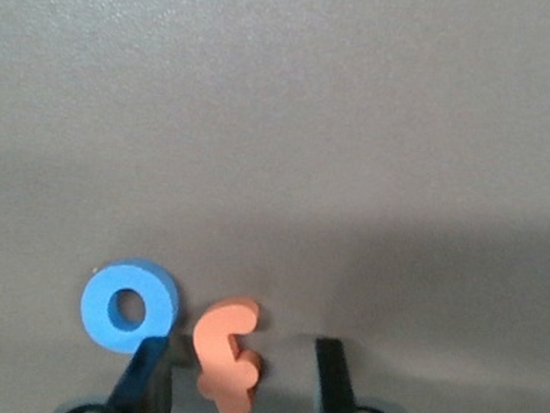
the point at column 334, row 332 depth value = 16 cm
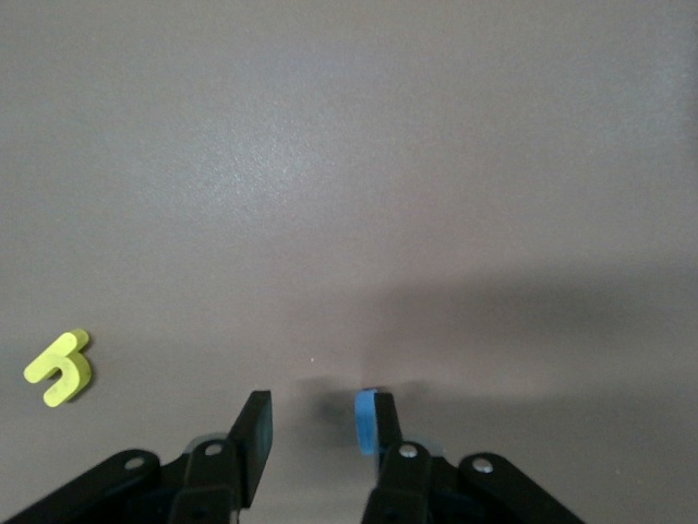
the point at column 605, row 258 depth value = 17 cm
